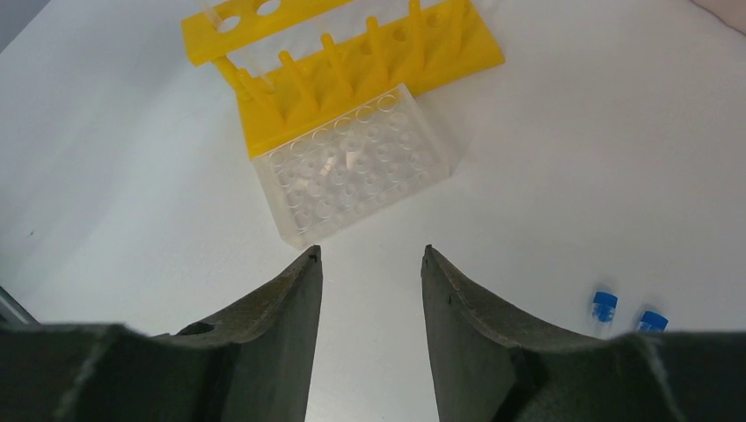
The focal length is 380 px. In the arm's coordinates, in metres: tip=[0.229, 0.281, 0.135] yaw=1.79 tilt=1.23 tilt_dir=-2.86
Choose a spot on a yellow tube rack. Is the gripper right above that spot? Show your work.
Yellow tube rack: pixel (436, 46)
Where the gripper would land: (408, 292)
Offset right in the image ~ 0.032 m
Offset up in the image ~ 0.208 m
Image right, in the arm's axes = (cos(yaw), sin(yaw)) = (cos(1.79), sin(1.79)) = (-0.217, 0.976)
Image up, in the arm's axes = (-sin(yaw), cos(yaw)) = (-0.976, -0.217)
Move = offset right * image right + offset up * image up = 0.032 * (-0.217, 0.976) + 0.208 * (-0.976, -0.217) = (-0.210, -0.014) m
Goal = tip + move = (0.229, 0.281) + (-0.210, -0.014) = (0.019, 0.267) m
Length of the move = sqrt((-0.210)**2 + (-0.014)**2) = 0.210 m
Lined up (within 0.02 m)? 0.210 >= 0.02, so no
